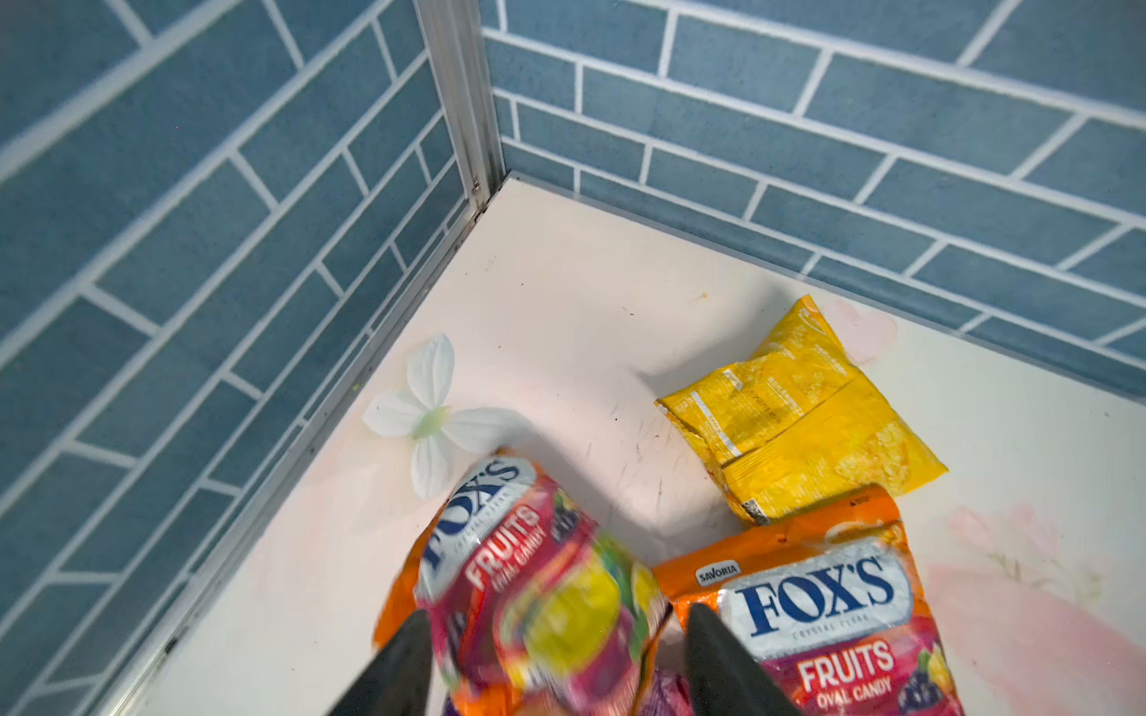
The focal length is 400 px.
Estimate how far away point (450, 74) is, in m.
0.319
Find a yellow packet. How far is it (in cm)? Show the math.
Position in the image: (794, 431)
Opposite edges: (723, 491), (873, 385)
Size in the image = √((873 - 723)² + (491 - 385)²) = 184 px
Physical size ≈ 10.7 cm
Depth = focal length × physical size / size in the image = 400 × 10.7 / 184 = 23.3 cm
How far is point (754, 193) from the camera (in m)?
0.303
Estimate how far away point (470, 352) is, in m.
0.305
